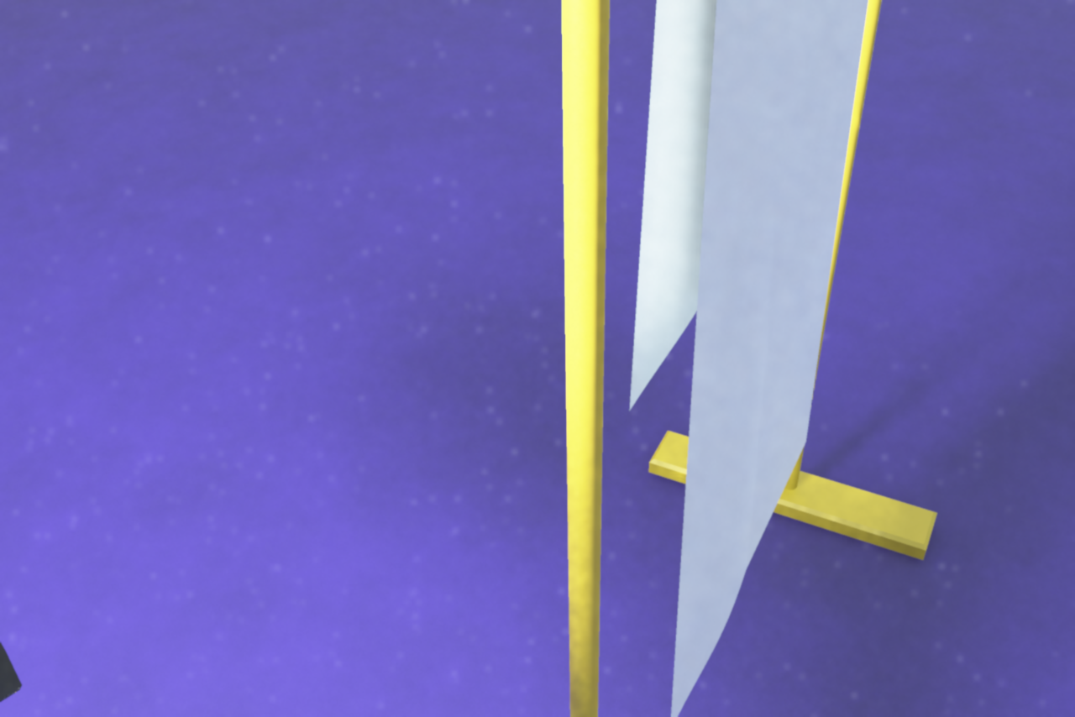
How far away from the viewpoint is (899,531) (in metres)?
0.625

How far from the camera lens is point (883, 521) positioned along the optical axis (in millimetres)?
631

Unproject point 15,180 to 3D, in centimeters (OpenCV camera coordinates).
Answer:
(-43.8, -15.0, 96.0)

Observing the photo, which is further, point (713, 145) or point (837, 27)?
point (837, 27)

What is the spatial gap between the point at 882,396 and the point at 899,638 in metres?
0.188

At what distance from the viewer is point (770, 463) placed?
18.86 inches

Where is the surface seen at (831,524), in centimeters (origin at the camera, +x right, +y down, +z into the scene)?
(16.4, 9.2, 63.7)

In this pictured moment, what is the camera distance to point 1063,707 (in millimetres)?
553

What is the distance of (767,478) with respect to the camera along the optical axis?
481 mm

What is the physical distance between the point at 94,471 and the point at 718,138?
53.0cm

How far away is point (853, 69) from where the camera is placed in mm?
423

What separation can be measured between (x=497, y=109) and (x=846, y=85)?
64.7 cm

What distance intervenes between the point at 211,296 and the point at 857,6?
556mm

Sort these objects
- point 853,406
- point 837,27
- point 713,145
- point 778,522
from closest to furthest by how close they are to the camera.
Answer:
point 713,145, point 837,27, point 778,522, point 853,406

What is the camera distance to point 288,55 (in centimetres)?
113.2

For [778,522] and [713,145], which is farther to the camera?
[778,522]

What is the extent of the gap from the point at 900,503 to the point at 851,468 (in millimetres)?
45

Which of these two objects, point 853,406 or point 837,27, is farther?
point 853,406

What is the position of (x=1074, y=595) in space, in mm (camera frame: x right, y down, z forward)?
(283, 125, 604)

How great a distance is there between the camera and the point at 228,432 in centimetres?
71.6

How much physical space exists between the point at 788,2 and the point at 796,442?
262 mm

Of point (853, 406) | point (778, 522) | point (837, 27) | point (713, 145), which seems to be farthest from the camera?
point (853, 406)

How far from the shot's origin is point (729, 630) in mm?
592
